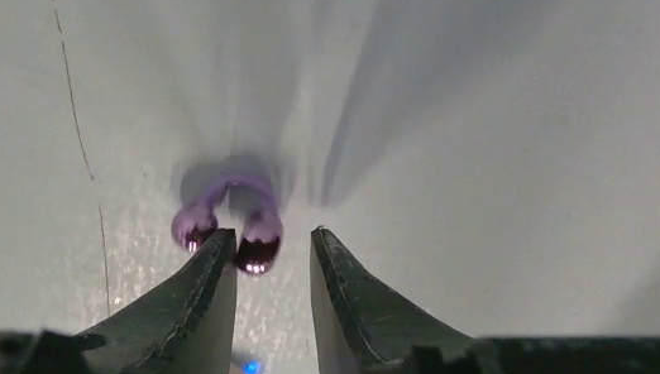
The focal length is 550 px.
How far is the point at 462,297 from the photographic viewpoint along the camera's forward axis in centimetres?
18.4

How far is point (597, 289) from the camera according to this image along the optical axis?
19.0cm

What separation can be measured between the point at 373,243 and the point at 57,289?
0.099m

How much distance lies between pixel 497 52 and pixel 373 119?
0.109ft

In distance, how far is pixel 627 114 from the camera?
0.149 metres

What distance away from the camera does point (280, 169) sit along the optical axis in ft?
0.479

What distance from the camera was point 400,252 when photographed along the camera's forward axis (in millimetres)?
169

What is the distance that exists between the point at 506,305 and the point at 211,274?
0.391ft

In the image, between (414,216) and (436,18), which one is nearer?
(436,18)

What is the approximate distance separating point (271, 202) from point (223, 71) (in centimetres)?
4.1

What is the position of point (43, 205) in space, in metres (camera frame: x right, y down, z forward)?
(-0.079, 0.005, 0.143)

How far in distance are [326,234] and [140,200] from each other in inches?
2.06

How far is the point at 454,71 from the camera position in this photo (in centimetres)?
13.6

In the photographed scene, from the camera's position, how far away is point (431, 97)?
139 mm

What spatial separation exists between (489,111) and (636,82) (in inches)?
1.45

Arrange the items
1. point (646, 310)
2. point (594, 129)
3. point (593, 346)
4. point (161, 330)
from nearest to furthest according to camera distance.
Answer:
1. point (593, 346)
2. point (161, 330)
3. point (594, 129)
4. point (646, 310)

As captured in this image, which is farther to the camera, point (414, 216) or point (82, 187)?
point (414, 216)

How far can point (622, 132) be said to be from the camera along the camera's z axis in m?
0.153

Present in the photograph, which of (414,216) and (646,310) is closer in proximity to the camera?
(414,216)

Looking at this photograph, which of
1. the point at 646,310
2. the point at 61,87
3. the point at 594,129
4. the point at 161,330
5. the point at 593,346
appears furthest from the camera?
the point at 646,310

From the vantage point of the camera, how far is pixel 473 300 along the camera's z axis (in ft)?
0.609

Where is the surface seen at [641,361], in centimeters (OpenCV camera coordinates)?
(1.9, 1.1, 3.6)

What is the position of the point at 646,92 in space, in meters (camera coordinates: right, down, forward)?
(0.080, -0.024, 0.146)
